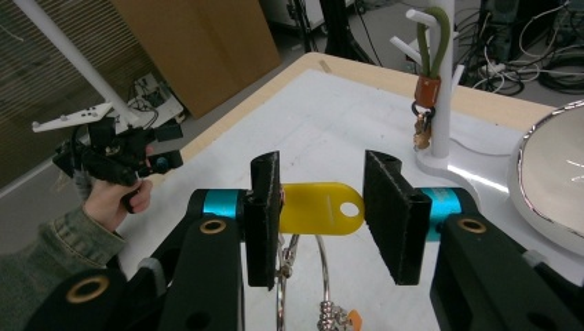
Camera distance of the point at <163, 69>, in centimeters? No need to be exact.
Around 173 cm.

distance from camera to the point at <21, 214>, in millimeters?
Around 1923 mm.

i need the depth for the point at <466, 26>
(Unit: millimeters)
Around 1722 mm.

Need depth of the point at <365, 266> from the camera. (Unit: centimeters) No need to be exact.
Around 33 cm.

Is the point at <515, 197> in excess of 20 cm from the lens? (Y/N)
Y.

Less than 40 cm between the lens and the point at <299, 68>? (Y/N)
N.

